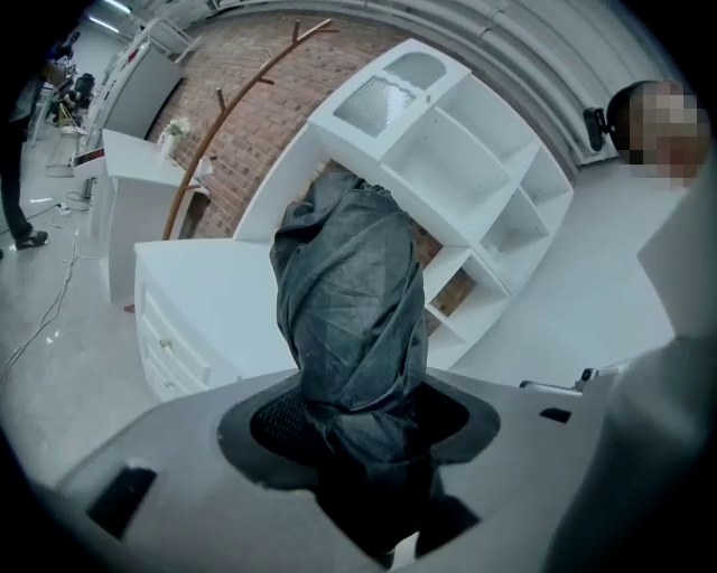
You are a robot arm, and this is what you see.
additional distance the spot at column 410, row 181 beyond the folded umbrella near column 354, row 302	24 inches
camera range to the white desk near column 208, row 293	12 inches
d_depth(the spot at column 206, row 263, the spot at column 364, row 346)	12 inches
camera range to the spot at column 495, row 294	24 inches
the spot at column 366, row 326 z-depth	3 inches
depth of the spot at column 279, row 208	27 inches
